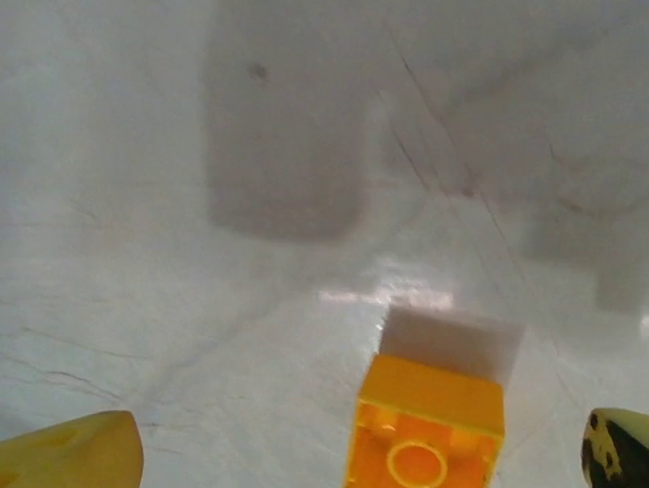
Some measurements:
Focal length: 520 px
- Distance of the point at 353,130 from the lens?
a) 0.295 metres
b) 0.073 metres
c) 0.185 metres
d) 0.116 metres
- d) 0.116 metres
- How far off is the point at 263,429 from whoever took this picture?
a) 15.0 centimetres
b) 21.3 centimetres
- a) 15.0 centimetres
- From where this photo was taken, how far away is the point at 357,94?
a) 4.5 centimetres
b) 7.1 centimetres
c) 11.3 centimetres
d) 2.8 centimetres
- c) 11.3 centimetres
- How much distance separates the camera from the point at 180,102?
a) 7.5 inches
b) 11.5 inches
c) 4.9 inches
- c) 4.9 inches
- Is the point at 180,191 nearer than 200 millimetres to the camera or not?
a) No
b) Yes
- b) Yes
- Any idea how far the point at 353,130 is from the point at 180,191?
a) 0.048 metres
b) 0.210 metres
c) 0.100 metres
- a) 0.048 metres
